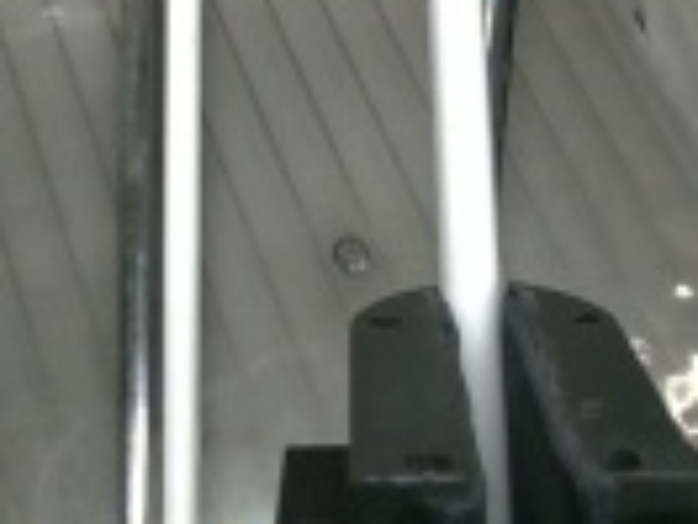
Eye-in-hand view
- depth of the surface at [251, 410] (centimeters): 18.9
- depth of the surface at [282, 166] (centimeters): 21.3
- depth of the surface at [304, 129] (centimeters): 21.7
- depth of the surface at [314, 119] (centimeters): 21.9
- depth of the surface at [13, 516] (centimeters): 17.8
